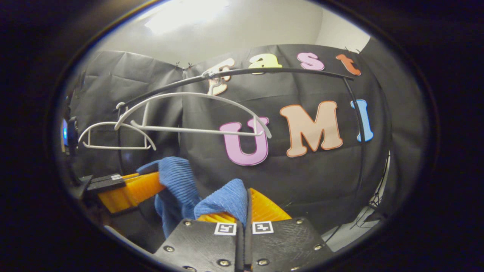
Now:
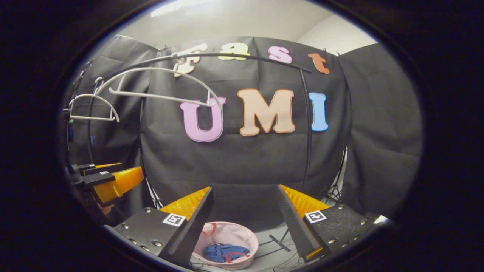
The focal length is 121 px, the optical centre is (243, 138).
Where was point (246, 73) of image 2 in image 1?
[284, 87]
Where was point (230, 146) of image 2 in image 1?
[276, 167]
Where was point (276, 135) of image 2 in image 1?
[324, 152]
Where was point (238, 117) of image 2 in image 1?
[283, 137]
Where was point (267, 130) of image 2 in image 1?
[315, 149]
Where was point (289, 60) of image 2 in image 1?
[321, 66]
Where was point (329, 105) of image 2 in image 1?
[371, 111]
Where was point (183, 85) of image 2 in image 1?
[220, 107]
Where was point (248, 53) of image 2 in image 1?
[279, 64]
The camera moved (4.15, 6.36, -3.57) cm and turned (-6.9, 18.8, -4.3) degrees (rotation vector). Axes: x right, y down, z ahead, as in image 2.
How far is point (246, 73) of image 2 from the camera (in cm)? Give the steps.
Same point in image 1: (284, 87)
Lens distortion: too large to triangulate
Depth by eye ≈ 68.6 cm
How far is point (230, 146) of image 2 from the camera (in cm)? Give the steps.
Same point in image 1: (276, 167)
Lens distortion: too large to triangulate
Depth by eye ≈ 70.3 cm
